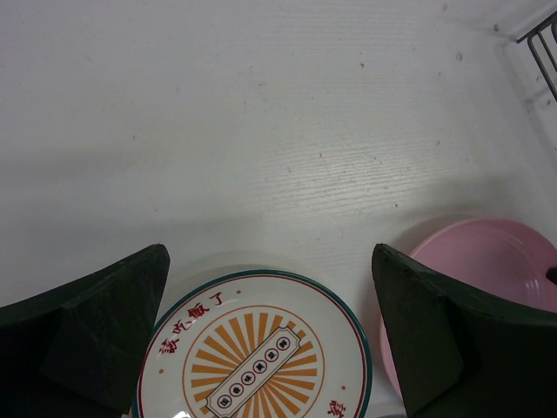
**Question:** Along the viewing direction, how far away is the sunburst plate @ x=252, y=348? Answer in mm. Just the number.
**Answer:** 291

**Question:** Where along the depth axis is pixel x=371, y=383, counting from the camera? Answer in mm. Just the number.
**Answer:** 297

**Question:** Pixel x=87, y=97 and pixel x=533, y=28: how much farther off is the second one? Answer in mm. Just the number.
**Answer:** 46

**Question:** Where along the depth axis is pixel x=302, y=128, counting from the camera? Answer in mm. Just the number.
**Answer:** 289

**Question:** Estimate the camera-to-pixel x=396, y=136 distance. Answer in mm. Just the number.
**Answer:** 305

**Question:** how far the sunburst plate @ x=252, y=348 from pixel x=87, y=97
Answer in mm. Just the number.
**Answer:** 241

